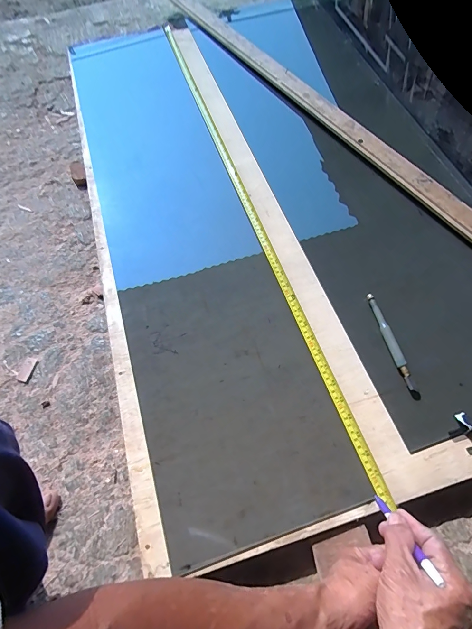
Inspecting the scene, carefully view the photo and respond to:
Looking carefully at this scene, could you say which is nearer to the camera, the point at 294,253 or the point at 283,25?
the point at 294,253

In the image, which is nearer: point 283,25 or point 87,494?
point 87,494

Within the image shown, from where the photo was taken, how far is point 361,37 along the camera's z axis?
915mm

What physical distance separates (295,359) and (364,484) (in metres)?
0.187

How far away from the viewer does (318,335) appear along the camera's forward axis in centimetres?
54.0

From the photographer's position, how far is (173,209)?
0.706 meters

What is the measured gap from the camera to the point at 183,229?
672 millimetres

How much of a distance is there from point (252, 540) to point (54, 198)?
762 mm

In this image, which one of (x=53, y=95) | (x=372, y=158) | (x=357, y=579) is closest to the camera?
(x=357, y=579)

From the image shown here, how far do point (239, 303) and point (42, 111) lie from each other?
2.674ft

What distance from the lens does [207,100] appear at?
0.807 m

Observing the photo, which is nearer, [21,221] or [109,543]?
[109,543]

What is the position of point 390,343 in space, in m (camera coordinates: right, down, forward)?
(0.236, 0.044, 0.517)

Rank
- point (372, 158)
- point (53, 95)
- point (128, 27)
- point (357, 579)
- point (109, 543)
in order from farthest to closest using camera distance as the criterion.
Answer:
point (128, 27)
point (53, 95)
point (372, 158)
point (109, 543)
point (357, 579)

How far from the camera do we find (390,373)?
1.673 feet

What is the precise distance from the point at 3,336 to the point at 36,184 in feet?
1.239

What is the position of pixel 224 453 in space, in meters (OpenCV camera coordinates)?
(-0.016, 0.190, 0.463)

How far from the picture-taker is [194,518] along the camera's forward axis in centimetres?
42.9

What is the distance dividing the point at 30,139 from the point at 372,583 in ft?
3.534

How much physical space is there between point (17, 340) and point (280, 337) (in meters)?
0.454

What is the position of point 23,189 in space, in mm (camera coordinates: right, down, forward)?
(-477, -281, 760)

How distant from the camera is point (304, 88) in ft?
2.543

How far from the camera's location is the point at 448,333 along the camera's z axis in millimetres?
539
